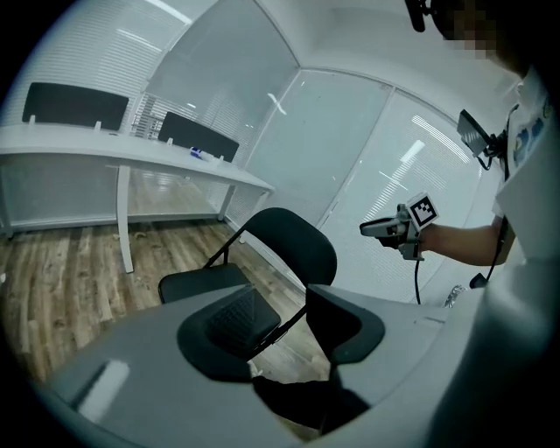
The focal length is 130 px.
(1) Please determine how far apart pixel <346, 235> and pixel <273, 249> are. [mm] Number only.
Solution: 820
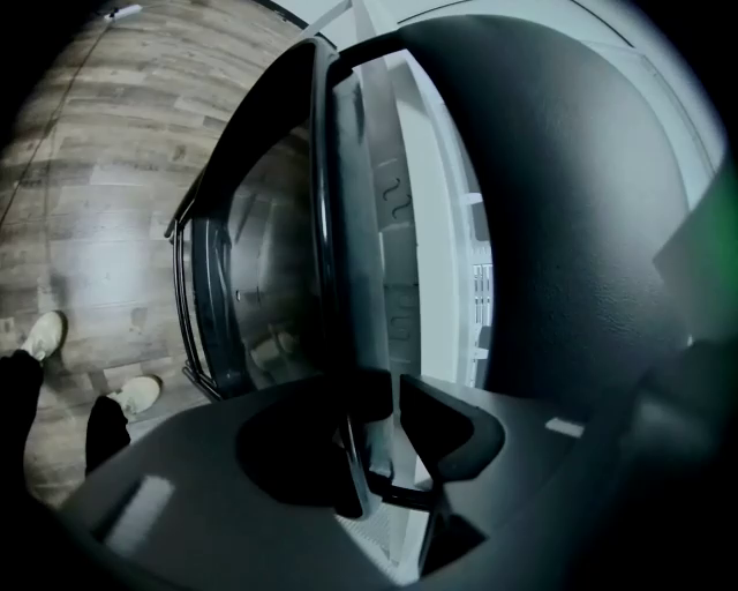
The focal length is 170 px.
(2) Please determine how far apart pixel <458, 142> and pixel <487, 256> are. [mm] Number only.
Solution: 444
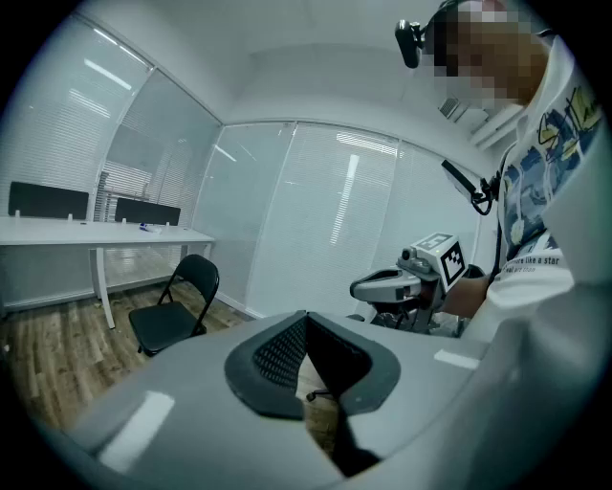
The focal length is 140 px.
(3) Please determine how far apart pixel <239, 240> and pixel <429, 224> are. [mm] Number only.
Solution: 2003
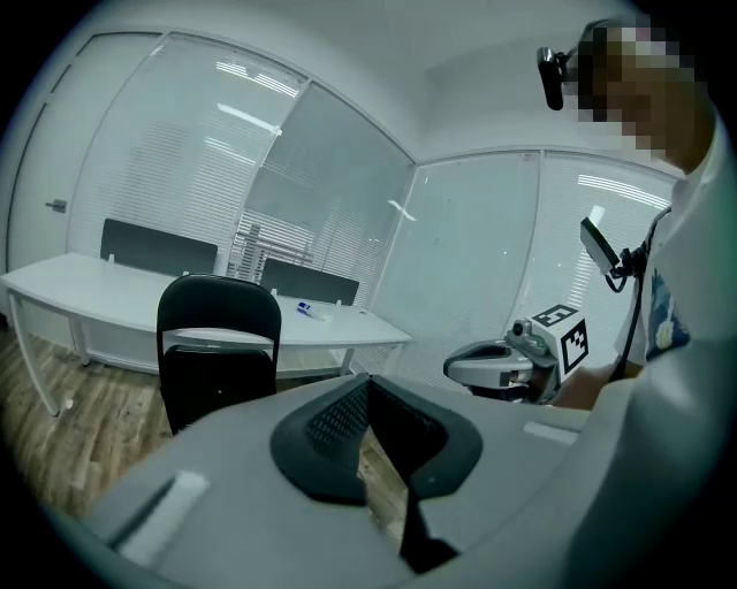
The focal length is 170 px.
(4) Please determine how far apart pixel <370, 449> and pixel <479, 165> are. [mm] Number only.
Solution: 2256
